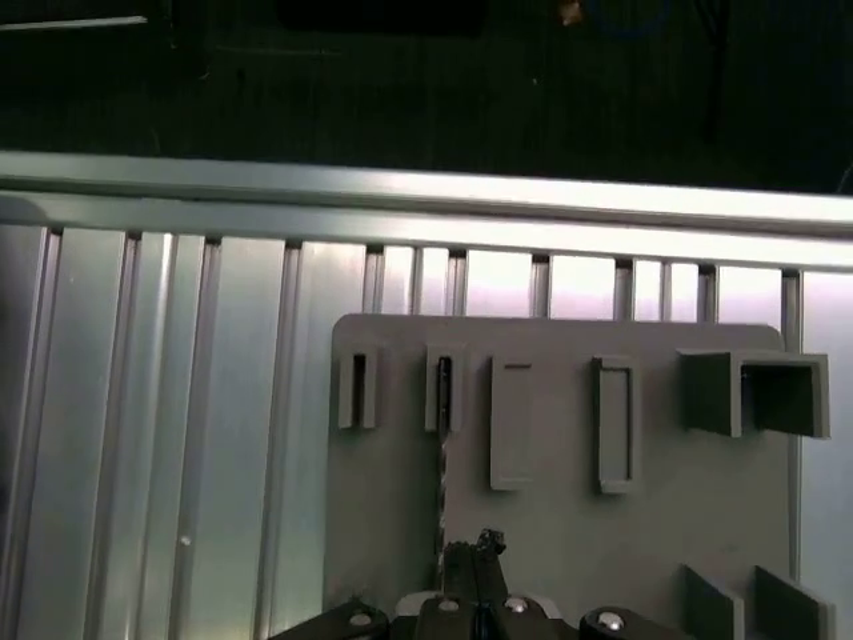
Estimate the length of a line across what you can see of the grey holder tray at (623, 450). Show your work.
Real span ≈ 21.4 cm
Edges: (328, 470), (793, 484)
Span in the image = √((793 - 328)² + (484 - 470)²) = 465 px
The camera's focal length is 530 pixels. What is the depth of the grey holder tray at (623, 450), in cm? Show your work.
Distance = focal length · real span / span in the image = 530 · 21.4 / 465 = 24.4 cm
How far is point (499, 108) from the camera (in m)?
1.07
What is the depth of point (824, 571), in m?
0.24
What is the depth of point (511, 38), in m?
1.08
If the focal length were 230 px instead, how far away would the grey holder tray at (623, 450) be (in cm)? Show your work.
Distance = focal length · real span / span in the image = 230 · 21.4 / 465 = 10.6 cm
